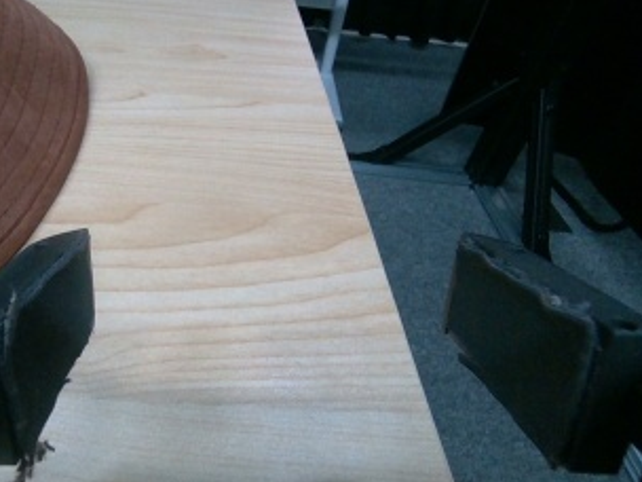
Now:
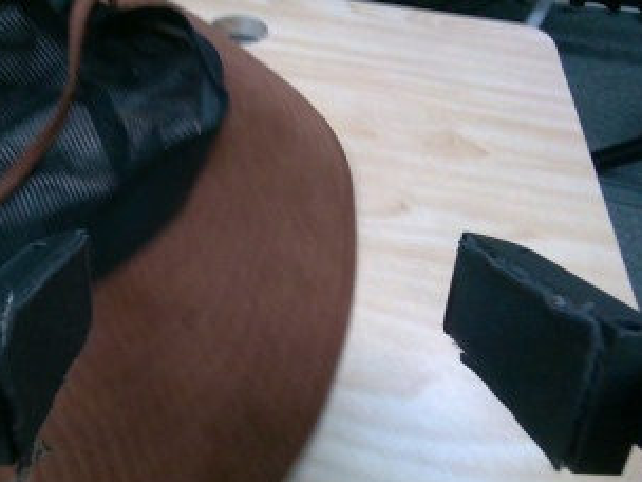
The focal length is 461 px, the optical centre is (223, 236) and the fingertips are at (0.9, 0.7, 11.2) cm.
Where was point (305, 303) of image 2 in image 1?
[15, 159]
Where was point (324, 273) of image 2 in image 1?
[45, 139]
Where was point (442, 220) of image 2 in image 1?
[179, 100]
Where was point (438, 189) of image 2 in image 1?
[178, 79]
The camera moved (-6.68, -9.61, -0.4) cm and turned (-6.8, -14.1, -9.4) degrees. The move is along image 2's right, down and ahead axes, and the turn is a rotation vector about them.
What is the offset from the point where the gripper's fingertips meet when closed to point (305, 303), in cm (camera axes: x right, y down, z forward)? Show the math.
Match in image 1: (15, 159)
Lens distortion: small
Corrected for the turn = (15, 159) rotated by (6.8, 14.1, 9.4) degrees = (154, 86)
Disparity in y = 86 - 303 = -217 px
Pixels from centre = 86 - 236 = -150 px
Depth = (focal length * move down - pixels from centre * move ahead) / disparity = (461 * (-9.61) - (-150) * (-0.4)) / (-217) = (-4430.21 - 60) / (-217) = -4490.21 / (-217) = 20.7 cm
Right of the camera = (x - centre x) * depth / focal length = (305 - 223) * 20.7 / 461 = 3.7 cm
Down from the camera = (y - centre y) * depth / focal length = (303 - 236) * 20.7 / 461 = 3.0 cm
From the fingertips = (right, down, depth) - fingertips = (3.7, 3.0, 20.7) - (0.9, 0.7, 11.2) = (2.8, 2.3, 9.5) cm
Between the fingers? no
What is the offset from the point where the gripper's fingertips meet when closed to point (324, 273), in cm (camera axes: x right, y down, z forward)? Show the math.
Match in image 1: (45, 139)
Lens distortion: small
Corrected for the turn = (45, 139) rotated by (6.8, 14.1, 9.4) degrees = (184, 69)
Disparity in y = 69 - 273 = -204 px
Pixels from centre = 69 - 236 = -167 px
Depth = (focal length * move down - pixels from centre * move ahead) / disparity = (461 * (-9.61) - (-167) * (-0.4)) / (-204) = (-4430.21 - 66.8) / (-204) = -4497.01 / (-204) = 22.0 cm
Right of the camera = (x - centre x) * depth / focal length = (324 - 223) * 22.0 / 461 = 4.8 cm
Down from the camera = (y - centre y) * depth / focal length = (273 - 236) * 22.0 / 461 = 1.8 cm
From the fingertips = (right, down, depth) - fingertips = (4.8, 1.8, 22.0) - (0.9, 0.7, 11.2) = (3.9, 1.1, 10.8) cm
Between the fingers? no
